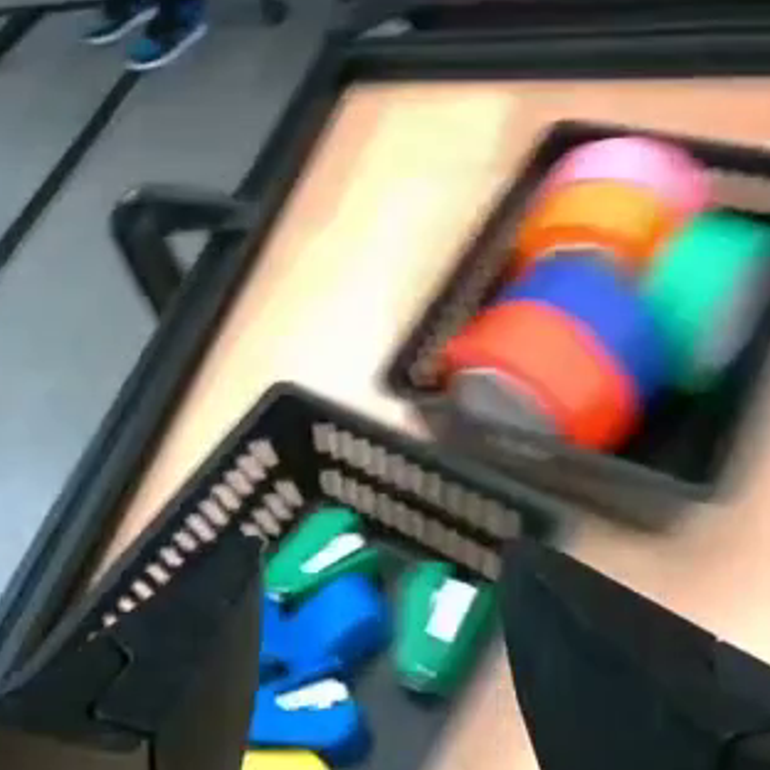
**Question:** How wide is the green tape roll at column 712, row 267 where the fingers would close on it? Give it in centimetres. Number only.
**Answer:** 3.7

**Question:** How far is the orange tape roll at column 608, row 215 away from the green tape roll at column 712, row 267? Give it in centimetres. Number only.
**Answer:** 3.9

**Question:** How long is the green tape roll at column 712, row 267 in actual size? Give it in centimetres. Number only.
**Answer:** 5.7

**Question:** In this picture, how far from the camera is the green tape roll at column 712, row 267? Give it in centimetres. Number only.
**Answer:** 26.1

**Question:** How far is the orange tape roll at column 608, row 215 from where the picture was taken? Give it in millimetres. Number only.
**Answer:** 279

